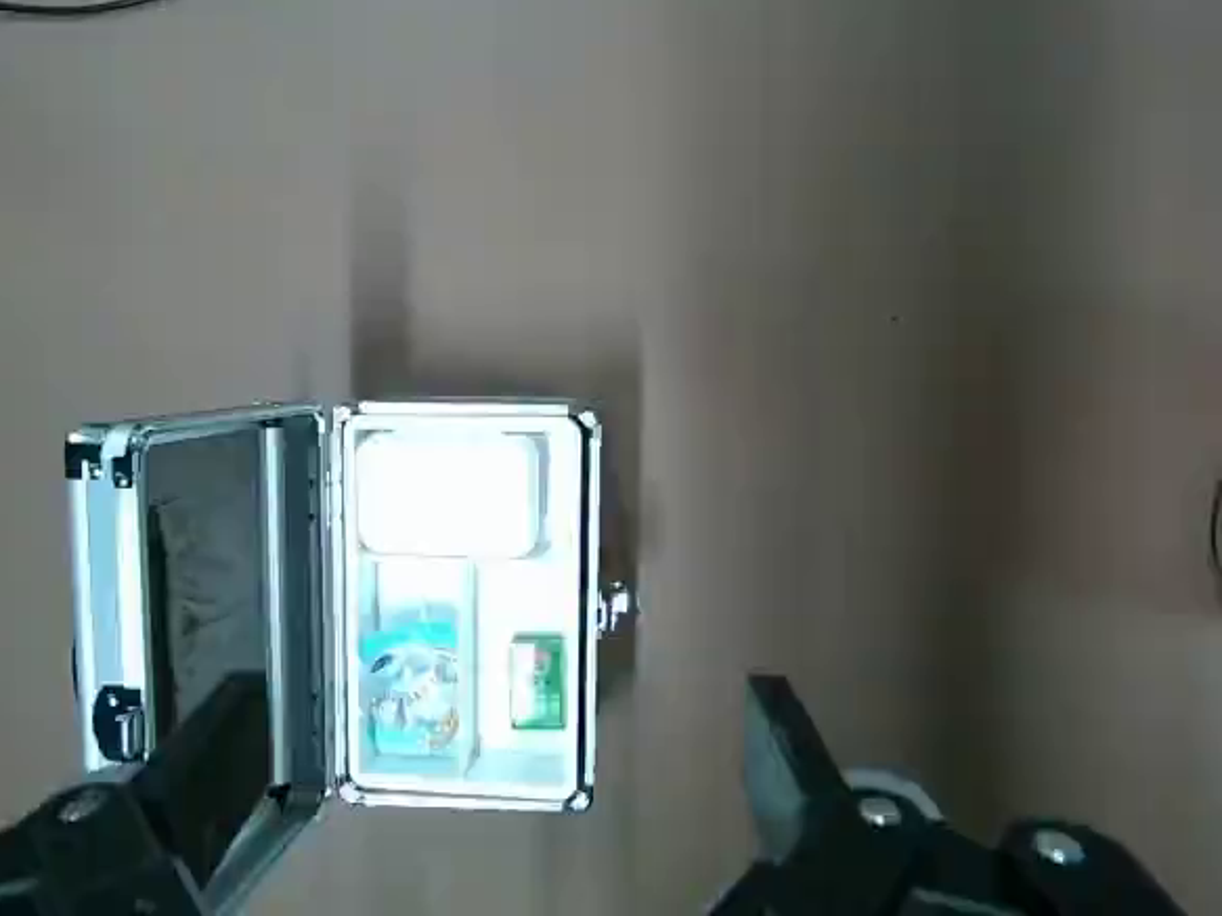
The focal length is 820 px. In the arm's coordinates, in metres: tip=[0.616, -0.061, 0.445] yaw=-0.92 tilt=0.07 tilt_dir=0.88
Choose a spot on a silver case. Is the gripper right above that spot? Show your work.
Silver case: pixel (437, 602)
Going straight down, the gripper lands at: (560, 475)
Gap right in the picture ≈ -0.081 m
Gap up in the picture ≈ -0.084 m
Picture right, in the arm's axes = (cos(yaw), sin(yaw)) = (cos(-0.92), sin(-0.92)) = (0.606, -0.796)
Picture up, in the arm's axes = (-sin(yaw), cos(yaw)) = (0.796, 0.606)
Move = gap right × picture right + gap up × picture up = -0.081 × (0.606, -0.796) + (-0.084) × (0.796, 0.606) = (-0.116, 0.014) m
New position = tip + move = (0.616, -0.061) + (-0.116, 0.014) = (0.500, -0.047) m
Length of the move = √((-0.116)² + 0.014²) = 0.117 m
Lined up (within 0.02 m)? 0.117 ≥ 0.02, so no
